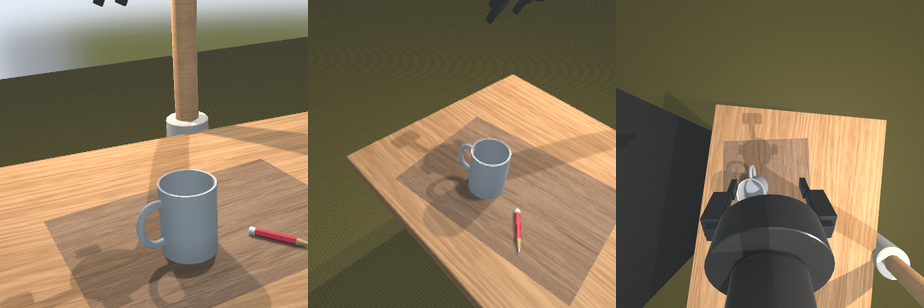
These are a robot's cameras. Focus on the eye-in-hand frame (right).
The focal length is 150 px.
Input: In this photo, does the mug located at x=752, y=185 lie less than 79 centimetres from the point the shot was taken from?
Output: Yes
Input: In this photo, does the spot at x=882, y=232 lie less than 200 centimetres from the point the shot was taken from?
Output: Yes
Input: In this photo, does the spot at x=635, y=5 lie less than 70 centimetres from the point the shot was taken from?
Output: No
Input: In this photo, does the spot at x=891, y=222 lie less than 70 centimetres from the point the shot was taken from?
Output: No
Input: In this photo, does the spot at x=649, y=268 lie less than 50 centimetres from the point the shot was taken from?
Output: No
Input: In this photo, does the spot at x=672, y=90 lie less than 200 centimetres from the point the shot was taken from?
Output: Yes
